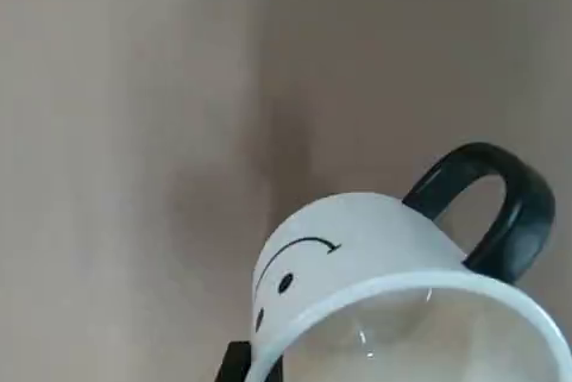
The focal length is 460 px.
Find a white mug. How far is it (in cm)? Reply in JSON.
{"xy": [381, 315], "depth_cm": 19.6}
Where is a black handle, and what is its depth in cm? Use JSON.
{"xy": [513, 242], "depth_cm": 12.2}
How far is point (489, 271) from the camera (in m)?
0.121
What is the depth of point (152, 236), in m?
0.225
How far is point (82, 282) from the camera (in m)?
0.229
